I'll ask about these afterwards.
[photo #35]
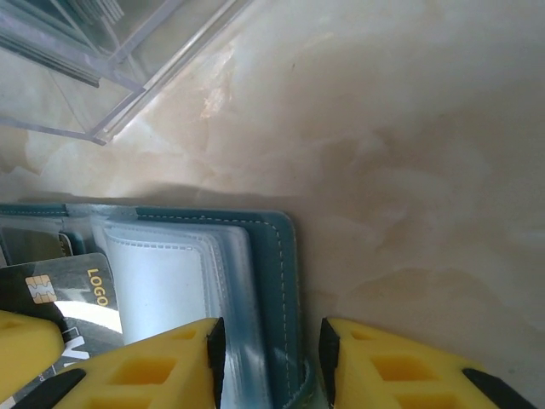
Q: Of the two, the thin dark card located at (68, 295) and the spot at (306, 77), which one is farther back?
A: The thin dark card located at (68, 295)
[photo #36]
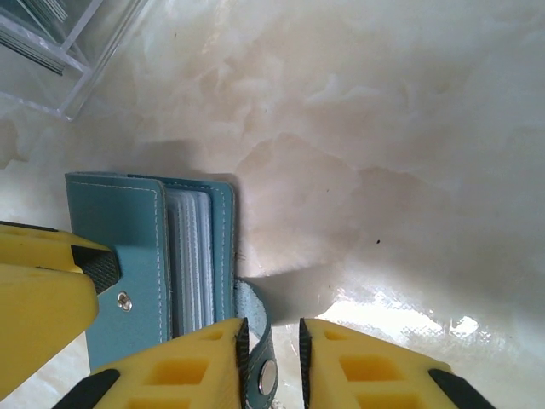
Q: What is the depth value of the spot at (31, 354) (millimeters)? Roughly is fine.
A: 88 millimeters
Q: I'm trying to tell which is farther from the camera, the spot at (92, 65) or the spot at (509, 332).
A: The spot at (92, 65)
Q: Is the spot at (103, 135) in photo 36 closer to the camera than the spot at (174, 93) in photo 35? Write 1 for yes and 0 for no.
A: 0
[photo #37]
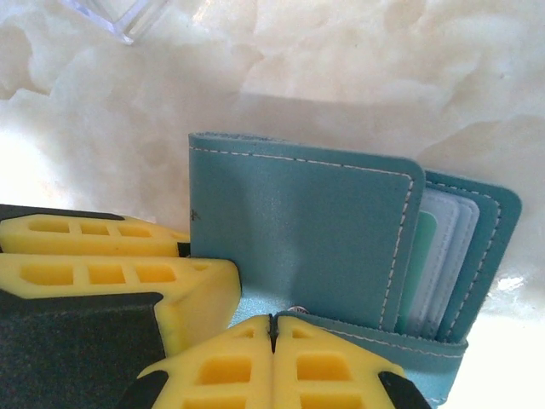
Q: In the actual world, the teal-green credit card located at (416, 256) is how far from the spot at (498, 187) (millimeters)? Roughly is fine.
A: 25 millimeters
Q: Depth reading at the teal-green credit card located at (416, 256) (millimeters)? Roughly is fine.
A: 84 millimeters
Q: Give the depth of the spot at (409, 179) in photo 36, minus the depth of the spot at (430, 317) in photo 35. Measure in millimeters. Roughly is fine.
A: 25 millimeters
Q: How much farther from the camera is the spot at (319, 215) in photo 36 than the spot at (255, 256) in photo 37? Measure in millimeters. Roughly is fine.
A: 21 millimeters
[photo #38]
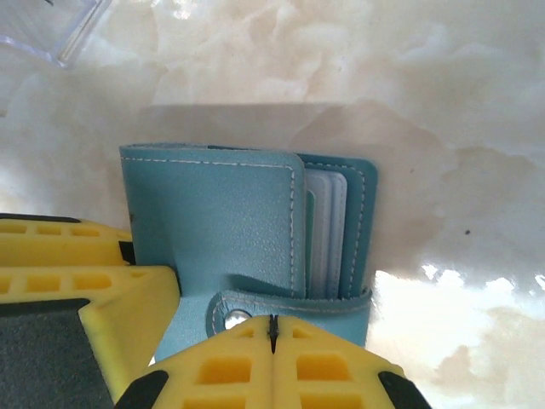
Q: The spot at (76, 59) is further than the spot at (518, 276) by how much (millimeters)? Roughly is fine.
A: 33 millimeters
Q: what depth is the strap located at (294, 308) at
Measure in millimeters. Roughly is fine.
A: 95 millimeters
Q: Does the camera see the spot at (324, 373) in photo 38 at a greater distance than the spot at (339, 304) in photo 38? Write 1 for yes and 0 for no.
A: 0
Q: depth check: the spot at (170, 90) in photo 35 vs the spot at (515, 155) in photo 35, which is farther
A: The spot at (170, 90) in photo 35
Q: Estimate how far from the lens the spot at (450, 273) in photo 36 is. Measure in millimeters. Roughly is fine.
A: 103 millimeters
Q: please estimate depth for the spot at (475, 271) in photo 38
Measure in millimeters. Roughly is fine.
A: 99 millimeters
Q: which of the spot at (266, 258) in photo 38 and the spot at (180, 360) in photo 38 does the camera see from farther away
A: The spot at (266, 258) in photo 38
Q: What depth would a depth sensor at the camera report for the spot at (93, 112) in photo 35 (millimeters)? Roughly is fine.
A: 118 millimeters
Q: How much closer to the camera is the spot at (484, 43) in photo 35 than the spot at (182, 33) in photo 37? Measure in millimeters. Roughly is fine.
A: 40 millimeters
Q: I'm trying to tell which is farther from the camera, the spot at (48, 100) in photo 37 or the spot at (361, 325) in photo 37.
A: The spot at (48, 100) in photo 37
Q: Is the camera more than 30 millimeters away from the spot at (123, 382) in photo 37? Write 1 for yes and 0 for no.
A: 1
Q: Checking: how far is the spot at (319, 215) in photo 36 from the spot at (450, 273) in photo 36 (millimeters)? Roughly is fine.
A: 45 millimeters
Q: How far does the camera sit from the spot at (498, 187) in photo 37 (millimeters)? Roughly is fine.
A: 77 millimeters
